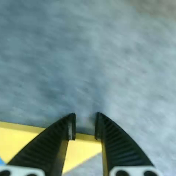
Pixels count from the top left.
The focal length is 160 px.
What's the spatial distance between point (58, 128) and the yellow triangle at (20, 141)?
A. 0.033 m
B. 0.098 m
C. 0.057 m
A. 0.033 m

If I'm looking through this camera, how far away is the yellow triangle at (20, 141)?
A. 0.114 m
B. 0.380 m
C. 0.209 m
A. 0.114 m

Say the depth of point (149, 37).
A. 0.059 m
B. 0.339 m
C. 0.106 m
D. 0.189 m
C. 0.106 m

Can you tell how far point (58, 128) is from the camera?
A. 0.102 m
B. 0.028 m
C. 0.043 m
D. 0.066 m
A. 0.102 m

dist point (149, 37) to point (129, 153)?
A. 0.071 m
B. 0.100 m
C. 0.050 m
A. 0.071 m

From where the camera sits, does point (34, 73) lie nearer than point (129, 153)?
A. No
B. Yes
A. No

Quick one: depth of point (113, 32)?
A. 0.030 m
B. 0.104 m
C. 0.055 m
B. 0.104 m

